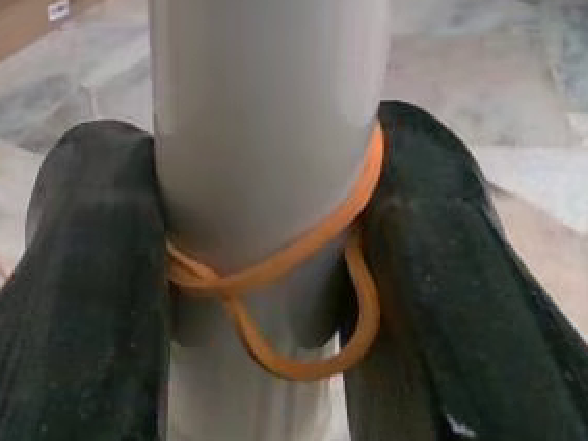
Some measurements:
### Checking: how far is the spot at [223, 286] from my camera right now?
7.8 cm or so.

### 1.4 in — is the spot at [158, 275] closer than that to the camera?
No

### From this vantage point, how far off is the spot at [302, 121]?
The camera is 6.9 cm from the spot at [302, 121].

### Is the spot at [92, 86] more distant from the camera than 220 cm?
No

